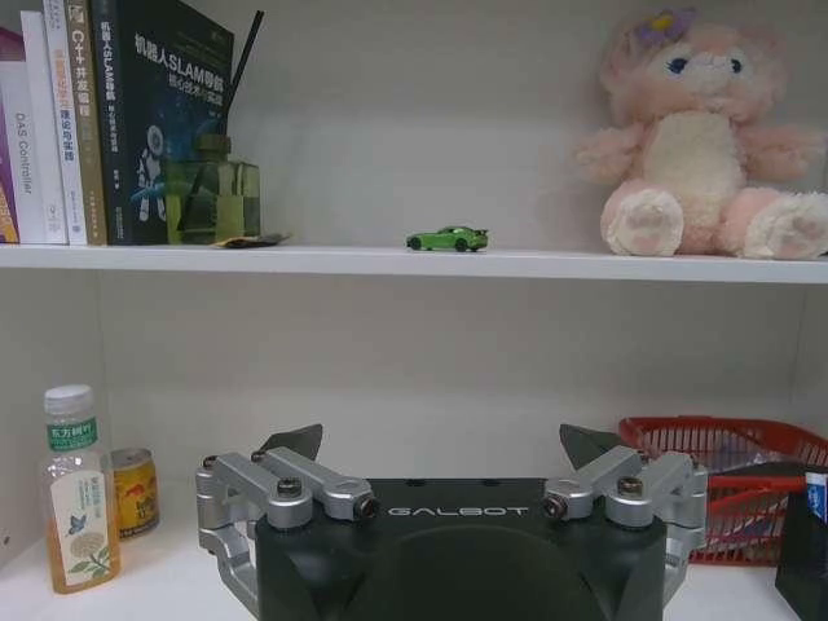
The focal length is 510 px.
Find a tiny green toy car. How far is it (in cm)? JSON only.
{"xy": [448, 241], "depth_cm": 49.7}
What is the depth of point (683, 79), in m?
0.536
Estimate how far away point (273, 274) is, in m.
0.689
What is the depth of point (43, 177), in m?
0.487
